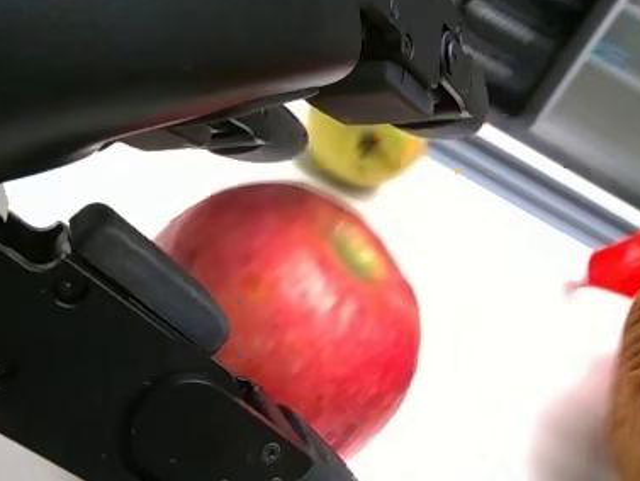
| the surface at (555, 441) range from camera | 0.25 m |
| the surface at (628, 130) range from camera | 2.81 m |
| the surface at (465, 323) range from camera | 0.29 m |
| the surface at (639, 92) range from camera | 2.74 m |
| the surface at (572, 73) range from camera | 2.66 m |
